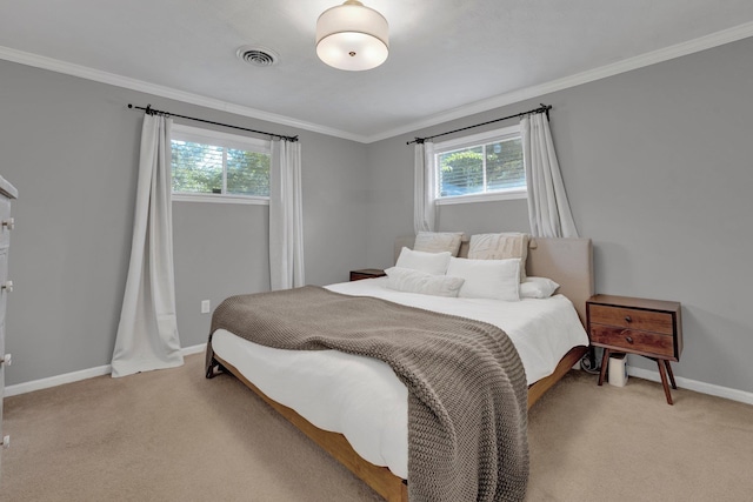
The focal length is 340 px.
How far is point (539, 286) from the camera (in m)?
2.632
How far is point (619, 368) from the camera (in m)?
2.463
